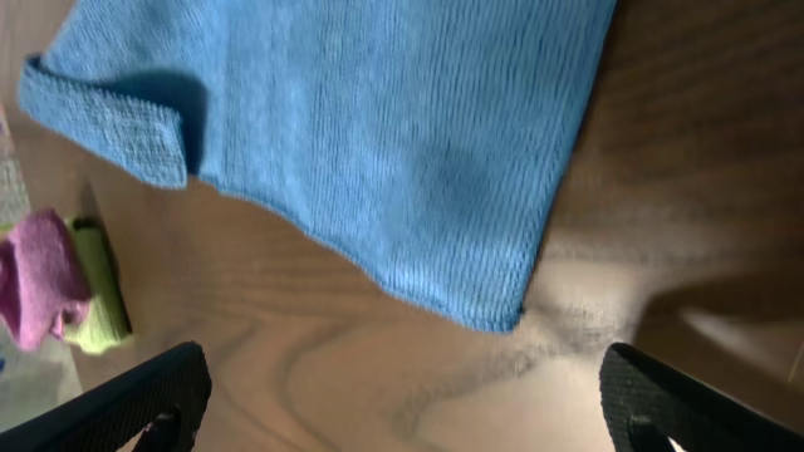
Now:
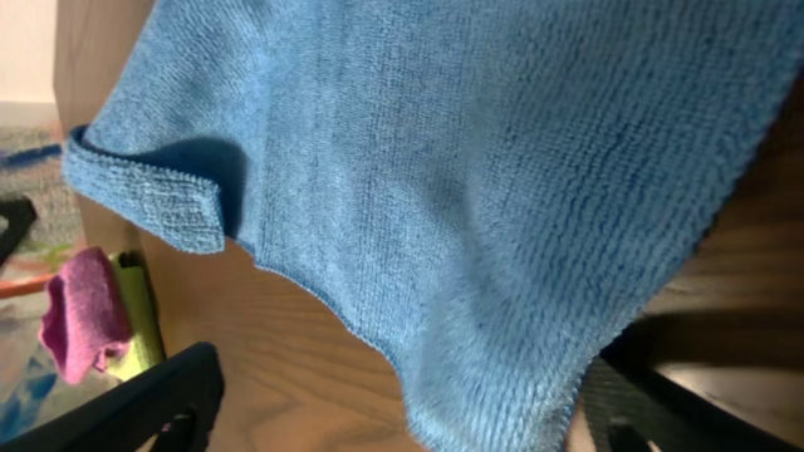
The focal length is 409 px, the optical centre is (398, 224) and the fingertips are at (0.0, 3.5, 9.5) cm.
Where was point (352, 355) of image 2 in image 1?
[309, 264]
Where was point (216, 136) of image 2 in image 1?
[176, 69]
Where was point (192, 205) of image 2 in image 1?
[154, 133]
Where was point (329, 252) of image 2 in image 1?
[287, 165]
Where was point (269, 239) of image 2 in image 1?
[231, 163]
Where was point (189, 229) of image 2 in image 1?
[150, 157]
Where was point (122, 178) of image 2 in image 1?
[81, 104]
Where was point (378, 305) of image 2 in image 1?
[330, 202]
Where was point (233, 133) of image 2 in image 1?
[192, 66]
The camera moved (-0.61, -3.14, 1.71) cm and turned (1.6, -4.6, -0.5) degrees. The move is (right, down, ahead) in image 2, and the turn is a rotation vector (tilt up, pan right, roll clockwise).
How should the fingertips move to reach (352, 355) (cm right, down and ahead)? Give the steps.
Same point in image 1: (309, 264)
Lens distortion: small
Corrected for the turn = (309, 264) rotated by (-1.6, 4.6, 0.5) degrees = (342, 274)
Parallax in y = 274 - 355 = -81 px
Pixels from centre = 274 - 224 = 50 px
Depth = (focal length * move down - pixels from centre * move ahead) / parallax = (409 * (-3.14) - 50 * 1.71) / (-81) = (-1284.26 - 85.5) / (-81) = -1369.76 / (-81) = 16.9 cm
Right of the camera = (x - centre x) * depth / focal length = (352 - 398) * 16.9 / 409 = -1.9 cm
Down from the camera = (y - centre y) * depth / focal length = (355 - 224) * 16.9 / 409 = 5.4 cm
From the fingertips = (right, down, depth) - fingertips = (-1.9, 5.4, 16.9) - (0.0, 3.5, 9.5) = (-1.9, 1.9, 7.4) cm
Would the fingertips close on that exact spot? no
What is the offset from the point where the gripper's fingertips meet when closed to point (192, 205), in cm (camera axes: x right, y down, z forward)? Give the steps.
Same point in image 1: (154, 133)
Lens distortion: small
Corrected for the turn = (154, 133) rotated by (-1.6, 4.6, 0.5) degrees = (198, 147)
Parallax in y = 147 - 205 = -58 px
Pixels from centre = 147 - 224 = -77 px
Depth = (focal length * move down - pixels from centre * move ahead) / parallax = (409 * (-3.14) - (-77) * 1.71) / (-58) = (-1284.26 - (-131.67)) / (-58) = -1152.59 / (-58) = 19.9 cm
Right of the camera = (x - centre x) * depth / focal length = (192 - 398) * 19.9 / 409 = -10.0 cm
Down from the camera = (y - centre y) * depth / focal length = (205 - 224) * 19.9 / 409 = -0.9 cm
From the fingertips = (right, down, depth) - fingertips = (-10.0, -0.9, 19.9) - (0.0, 3.5, 9.5) = (-10.0, -4.4, 10.4) cm
Would the fingertips close on that exact spot? no
